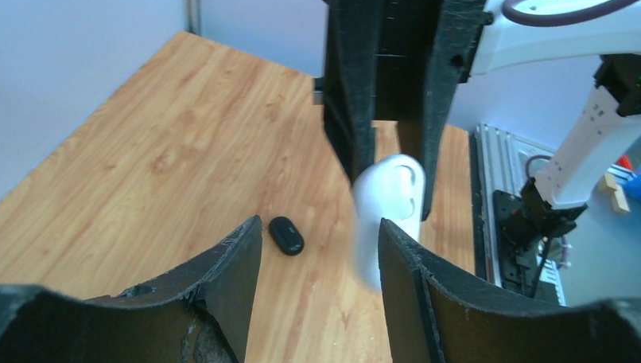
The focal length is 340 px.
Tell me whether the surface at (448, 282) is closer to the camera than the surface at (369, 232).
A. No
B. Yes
B
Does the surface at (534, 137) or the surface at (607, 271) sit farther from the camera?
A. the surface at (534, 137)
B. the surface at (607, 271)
A
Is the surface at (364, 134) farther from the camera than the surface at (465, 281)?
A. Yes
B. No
A
